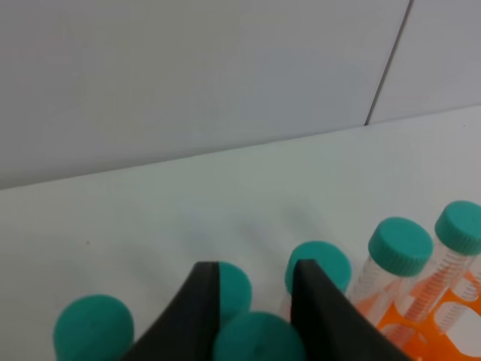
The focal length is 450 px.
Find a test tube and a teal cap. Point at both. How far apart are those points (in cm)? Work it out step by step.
Test tube: pixel (400, 244), depth ≈ 17.8 cm
Teal cap: pixel (94, 329), depth ≈ 12.7 cm
Offset across the image ≈ 10.3 cm
Depth offset = 17.8 − 12.7 = 5.1 cm
Distance = √(offset across the image² + depth offset²) = √(10.3² + 5.1²) = 11.5 cm
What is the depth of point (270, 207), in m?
0.384
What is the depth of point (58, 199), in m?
0.355
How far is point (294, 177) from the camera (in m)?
0.422
